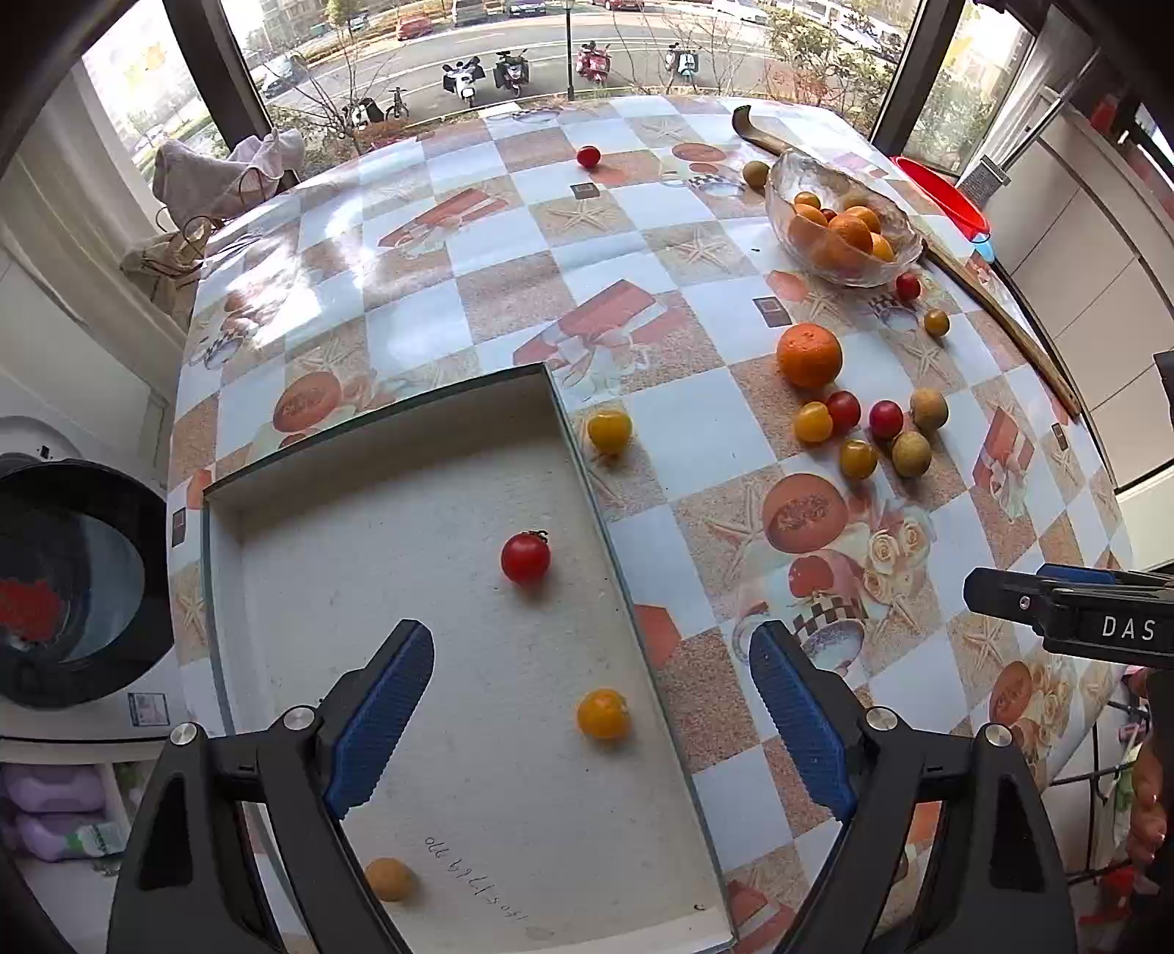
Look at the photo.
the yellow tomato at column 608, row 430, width Something like 0.022 m.
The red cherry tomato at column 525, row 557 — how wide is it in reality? My estimate is 0.022 m.
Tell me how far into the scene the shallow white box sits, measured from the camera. Depth: 0.213 m.
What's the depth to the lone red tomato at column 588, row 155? Depth: 0.298 m.
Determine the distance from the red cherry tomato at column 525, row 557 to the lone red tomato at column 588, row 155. 0.331 m
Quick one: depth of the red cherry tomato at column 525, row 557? Looks like 0.189 m.
